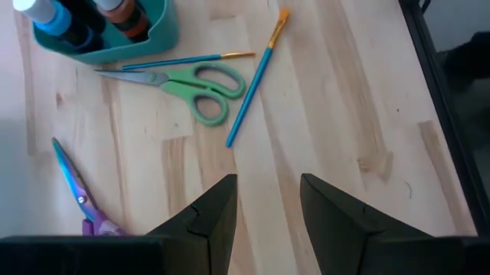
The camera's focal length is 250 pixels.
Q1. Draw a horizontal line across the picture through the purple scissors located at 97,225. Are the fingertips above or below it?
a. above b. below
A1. a. above

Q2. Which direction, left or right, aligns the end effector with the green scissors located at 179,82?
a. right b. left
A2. b. left

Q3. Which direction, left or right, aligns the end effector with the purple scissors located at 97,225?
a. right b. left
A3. b. left

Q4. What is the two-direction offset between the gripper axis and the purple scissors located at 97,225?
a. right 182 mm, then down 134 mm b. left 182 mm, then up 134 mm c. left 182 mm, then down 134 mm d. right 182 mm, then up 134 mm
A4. c. left 182 mm, then down 134 mm

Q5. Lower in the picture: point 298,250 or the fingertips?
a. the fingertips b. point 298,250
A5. b. point 298,250

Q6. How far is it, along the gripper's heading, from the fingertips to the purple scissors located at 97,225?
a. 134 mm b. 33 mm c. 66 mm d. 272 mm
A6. a. 134 mm

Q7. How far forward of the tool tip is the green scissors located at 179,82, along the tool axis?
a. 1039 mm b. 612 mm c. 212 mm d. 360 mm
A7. c. 212 mm

